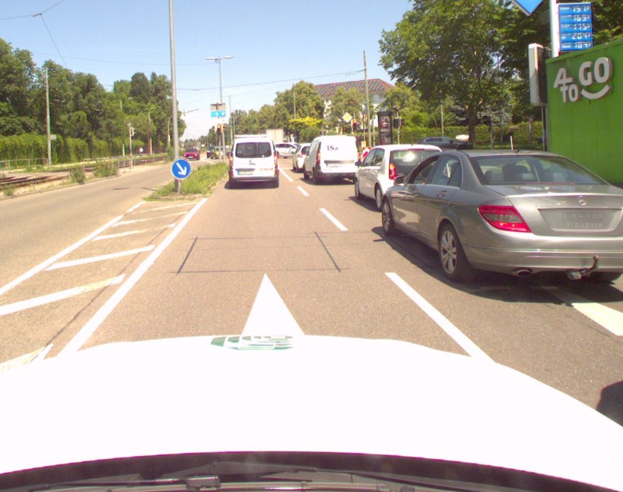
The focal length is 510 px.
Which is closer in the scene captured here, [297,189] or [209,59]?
[297,189]

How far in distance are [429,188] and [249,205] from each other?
21.4 feet

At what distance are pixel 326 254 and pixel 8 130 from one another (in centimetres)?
5479

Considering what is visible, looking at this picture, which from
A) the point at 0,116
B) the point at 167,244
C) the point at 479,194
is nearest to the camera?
the point at 479,194

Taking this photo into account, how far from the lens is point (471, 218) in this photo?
5478mm

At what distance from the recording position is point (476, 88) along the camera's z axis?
51.0m

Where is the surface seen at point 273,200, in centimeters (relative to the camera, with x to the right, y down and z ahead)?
(-107, -119, 1355)

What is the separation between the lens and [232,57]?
38702 mm

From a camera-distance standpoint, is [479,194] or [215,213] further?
[215,213]

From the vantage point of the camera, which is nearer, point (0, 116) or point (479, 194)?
point (479, 194)

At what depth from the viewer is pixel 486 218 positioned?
5246 mm

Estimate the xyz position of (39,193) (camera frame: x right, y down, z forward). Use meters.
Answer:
(-10.48, -1.86, 18.23)

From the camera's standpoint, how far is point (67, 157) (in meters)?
56.8

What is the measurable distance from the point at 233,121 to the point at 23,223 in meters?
28.8

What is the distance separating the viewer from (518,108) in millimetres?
29819

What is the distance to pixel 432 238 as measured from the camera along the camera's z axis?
6.50m

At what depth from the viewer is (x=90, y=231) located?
29.8 feet

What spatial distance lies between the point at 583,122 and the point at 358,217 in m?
9.09

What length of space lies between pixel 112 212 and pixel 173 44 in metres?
5.79

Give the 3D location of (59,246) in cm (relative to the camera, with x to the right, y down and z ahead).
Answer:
(-398, 3, 766)

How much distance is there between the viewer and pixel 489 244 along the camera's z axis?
17.1ft

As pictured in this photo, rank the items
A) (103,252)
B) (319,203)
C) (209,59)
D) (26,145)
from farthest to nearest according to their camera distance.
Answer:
(26,145)
(209,59)
(319,203)
(103,252)

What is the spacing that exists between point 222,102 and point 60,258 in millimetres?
34950
